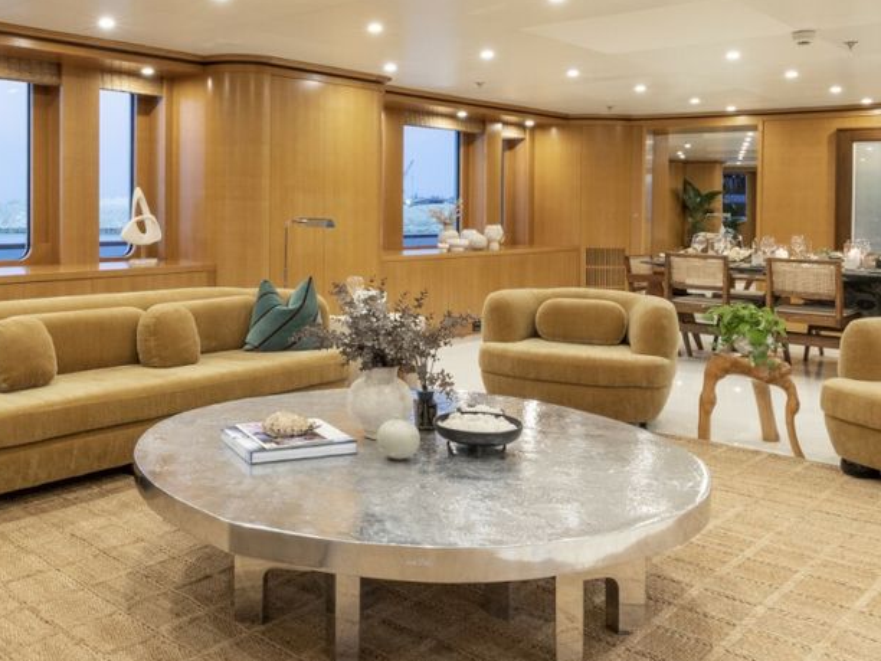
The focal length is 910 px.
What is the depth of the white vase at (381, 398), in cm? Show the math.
Edge pixels: (375, 367), (375, 438)
Real size ~ 25.8 cm
Size in the image = 438 - 367 = 71 px
Distance from the camera = focal length * real size / size in the image = 910 * 25.8 / 71 = 330.7 cm
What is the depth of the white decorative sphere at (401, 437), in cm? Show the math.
Edge pixels: (375, 439), (420, 439)
Real size ~ 15.2 cm
Size in the image = 420 - 375 = 45 px
Distance from the camera = focal length * real size / size in the image = 910 * 15.2 / 45 = 307.4 cm
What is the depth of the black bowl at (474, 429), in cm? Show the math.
Edge pixels: (435, 424), (521, 433)
Real size ~ 29.7 cm
Size in the image = sqrt((521 - 435)**2 + (433 - 424)**2) = 86 px
Distance from the camera = focal length * real size / size in the image = 910 * 29.7 / 86 = 314.3 cm
